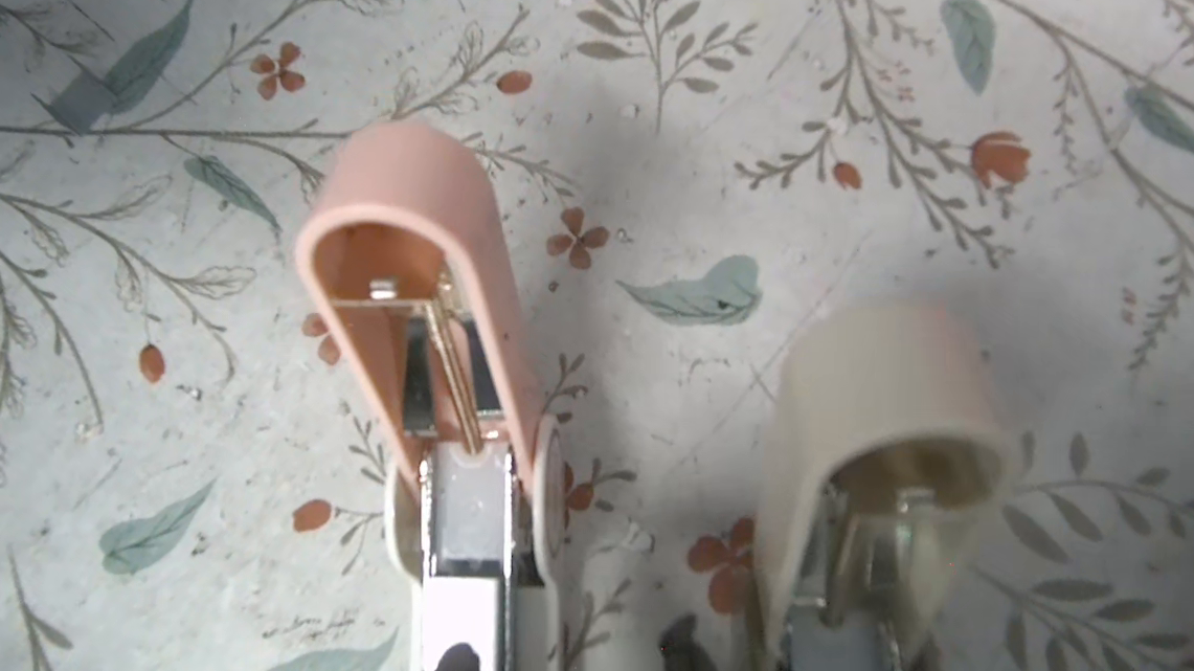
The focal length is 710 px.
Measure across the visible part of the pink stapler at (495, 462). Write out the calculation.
Physical size ≈ 2.9 cm
Edges: (385, 491), (555, 447)
Size in the image = √((555 − 385)² + (491 − 447)²) = 176 px
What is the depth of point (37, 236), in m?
0.166
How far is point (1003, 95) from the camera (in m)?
0.148
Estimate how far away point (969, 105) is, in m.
0.148
